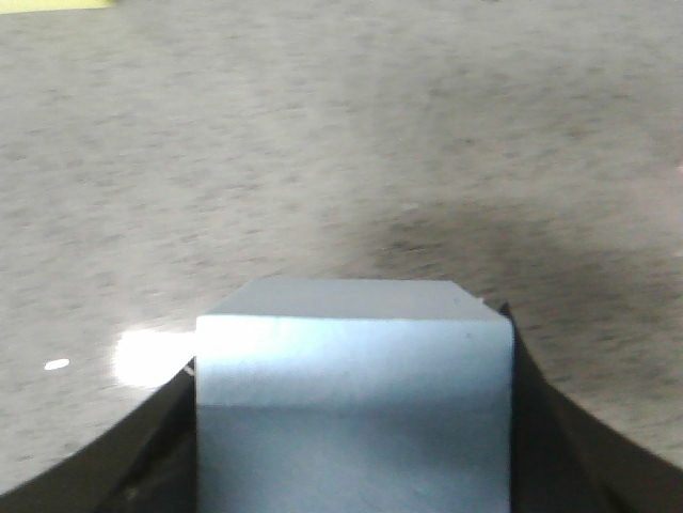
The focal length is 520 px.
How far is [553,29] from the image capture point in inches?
8.65

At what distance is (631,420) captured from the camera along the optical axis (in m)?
0.213

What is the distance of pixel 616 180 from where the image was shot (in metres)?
0.216

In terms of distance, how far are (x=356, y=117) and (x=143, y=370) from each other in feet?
0.461

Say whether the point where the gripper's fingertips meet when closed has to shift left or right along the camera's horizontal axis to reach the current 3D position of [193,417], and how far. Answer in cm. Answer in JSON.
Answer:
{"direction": "left", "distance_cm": 2.9}

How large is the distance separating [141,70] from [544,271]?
19.3 cm

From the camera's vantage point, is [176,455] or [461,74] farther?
[461,74]

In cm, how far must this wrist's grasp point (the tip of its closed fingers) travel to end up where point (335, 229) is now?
11.5

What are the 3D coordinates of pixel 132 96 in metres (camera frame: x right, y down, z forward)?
(-0.090, -0.065, 0.233)

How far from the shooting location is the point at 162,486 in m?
0.081

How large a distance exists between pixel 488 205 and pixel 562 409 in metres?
0.144

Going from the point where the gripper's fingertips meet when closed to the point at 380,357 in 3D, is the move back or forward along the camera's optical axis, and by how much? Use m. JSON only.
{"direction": "back", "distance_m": 0.028}

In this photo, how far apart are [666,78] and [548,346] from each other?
0.119m

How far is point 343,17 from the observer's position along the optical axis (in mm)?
227

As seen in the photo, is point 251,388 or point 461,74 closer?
point 251,388

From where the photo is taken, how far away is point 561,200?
217 millimetres

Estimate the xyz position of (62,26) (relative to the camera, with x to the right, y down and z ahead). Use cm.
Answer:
(-12.3, -9.7, 23.6)

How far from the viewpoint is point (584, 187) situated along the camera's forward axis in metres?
0.217

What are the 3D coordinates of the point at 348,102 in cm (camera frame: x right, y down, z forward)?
(0.4, -6.1, 22.6)

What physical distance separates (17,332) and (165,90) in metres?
0.123

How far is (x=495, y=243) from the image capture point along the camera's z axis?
219 mm

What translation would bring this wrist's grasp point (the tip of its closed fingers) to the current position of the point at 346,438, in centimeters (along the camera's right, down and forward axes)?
(-0.2, 0.0, -2.9)

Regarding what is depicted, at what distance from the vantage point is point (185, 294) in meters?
0.226

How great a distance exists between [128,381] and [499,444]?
0.588ft

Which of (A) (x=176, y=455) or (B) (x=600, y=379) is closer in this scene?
(A) (x=176, y=455)
